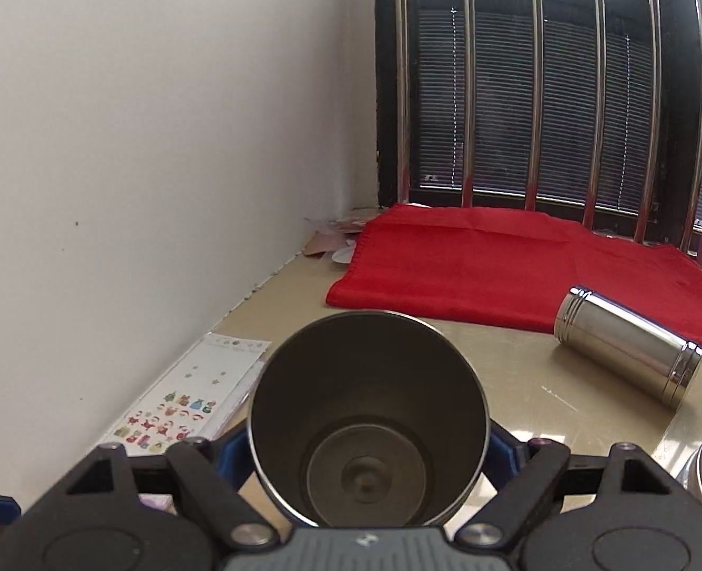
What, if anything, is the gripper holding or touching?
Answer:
The gripper is holding a round, hollow metal container with its open end facing the camera.
How far off is the steel canister located at (630, 343) from whoever took this picture in metres? Roughly is fine.
Answer:
0.28
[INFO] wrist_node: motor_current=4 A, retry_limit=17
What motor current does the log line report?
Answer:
The log line reports a motor current of 4 A.
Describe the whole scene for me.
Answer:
A hollow metal container sits between the black gripper's jaws, above a shiny beige surface next to a white wall. A red cloth is spread out towards the back, with a silver cylinder lying on its side near it and a sheet of small colorful stickers by the wall. Behind the cloth is a dark window with blinds and vertical metal bars.
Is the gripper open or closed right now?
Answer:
Partly open, around an object
